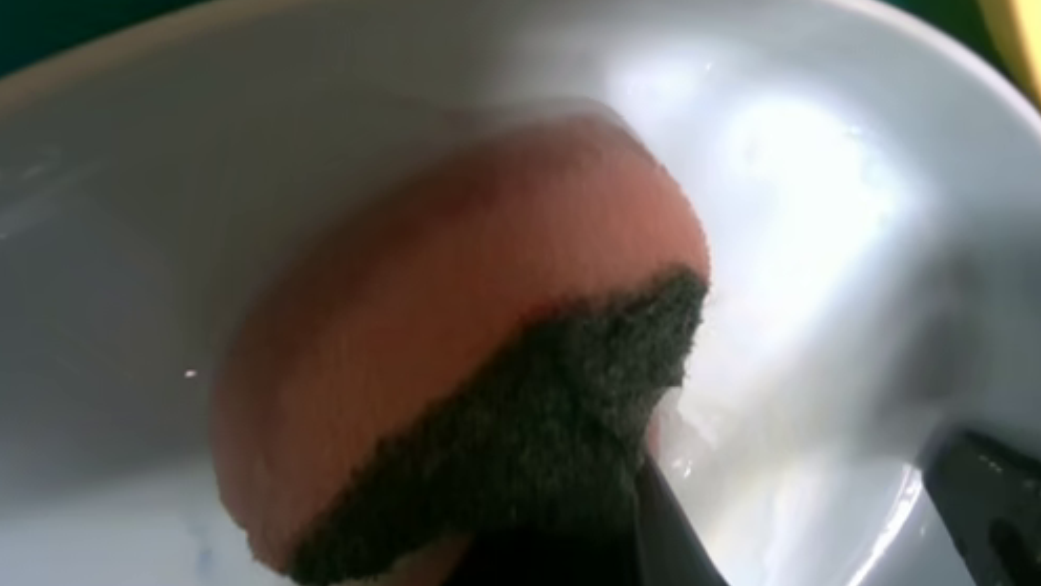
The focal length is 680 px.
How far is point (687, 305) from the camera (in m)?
0.080
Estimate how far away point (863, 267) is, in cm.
10.3
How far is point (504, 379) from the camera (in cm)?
7.2
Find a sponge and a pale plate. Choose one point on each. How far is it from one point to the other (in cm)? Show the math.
Sponge: at (448, 372), depth ≈ 7.2 cm
Pale plate: at (126, 181), depth ≈ 6.5 cm
Gap across the image ≈ 3.6 cm
Depth gap = 7.2 − 6.5 = 0.7 cm
Straight-line distance = √(gap across the image² + depth gap²) = √(3.6² + 0.7²) = 3.7 cm
